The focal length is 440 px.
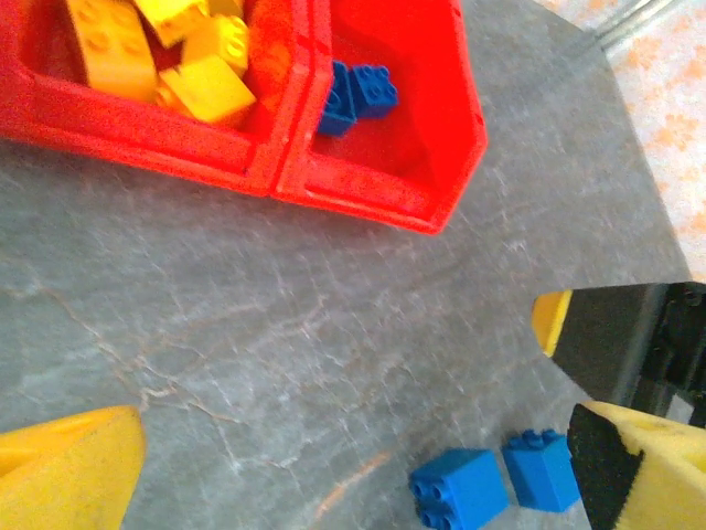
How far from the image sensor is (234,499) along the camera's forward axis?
20.0cm

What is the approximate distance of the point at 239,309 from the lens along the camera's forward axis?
0.231m

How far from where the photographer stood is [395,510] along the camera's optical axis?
24.1 centimetres

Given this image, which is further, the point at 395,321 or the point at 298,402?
the point at 395,321

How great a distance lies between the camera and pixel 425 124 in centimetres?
30.3

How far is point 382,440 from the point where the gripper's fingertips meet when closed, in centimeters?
17.2

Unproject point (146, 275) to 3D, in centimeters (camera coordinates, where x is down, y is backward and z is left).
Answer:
(0.5, -21.1, 9.8)

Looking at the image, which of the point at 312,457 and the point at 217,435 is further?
the point at 312,457

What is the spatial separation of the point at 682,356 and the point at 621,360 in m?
0.021

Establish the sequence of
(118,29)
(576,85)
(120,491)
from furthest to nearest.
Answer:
1. (576,85)
2. (118,29)
3. (120,491)

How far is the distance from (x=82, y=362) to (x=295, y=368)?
101 millimetres

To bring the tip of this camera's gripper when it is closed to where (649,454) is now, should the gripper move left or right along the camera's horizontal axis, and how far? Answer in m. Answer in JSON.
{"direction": "right", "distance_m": 0.047}

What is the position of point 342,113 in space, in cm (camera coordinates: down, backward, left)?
(-10.2, -28.8, 0.3)

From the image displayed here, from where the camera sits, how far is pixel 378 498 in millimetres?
238

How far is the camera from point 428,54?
0.311 meters

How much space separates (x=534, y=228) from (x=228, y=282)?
300mm

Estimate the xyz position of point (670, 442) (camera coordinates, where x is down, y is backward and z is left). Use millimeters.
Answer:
(29, -70, -53)

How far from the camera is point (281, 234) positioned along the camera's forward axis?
25.9cm

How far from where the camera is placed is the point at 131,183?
221 mm

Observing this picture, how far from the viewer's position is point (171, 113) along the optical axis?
0.640ft

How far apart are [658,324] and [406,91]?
0.763 ft

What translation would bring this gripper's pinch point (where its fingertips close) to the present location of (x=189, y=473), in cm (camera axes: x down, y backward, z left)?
(5.9, -10.1, 7.3)

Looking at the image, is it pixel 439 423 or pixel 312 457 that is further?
pixel 439 423

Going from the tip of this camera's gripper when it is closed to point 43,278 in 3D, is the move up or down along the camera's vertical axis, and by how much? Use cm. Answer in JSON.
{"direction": "up", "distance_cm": 2.9}

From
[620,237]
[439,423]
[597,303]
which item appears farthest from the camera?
[620,237]

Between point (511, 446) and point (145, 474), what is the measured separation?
0.229 metres

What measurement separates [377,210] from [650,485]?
0.682 ft
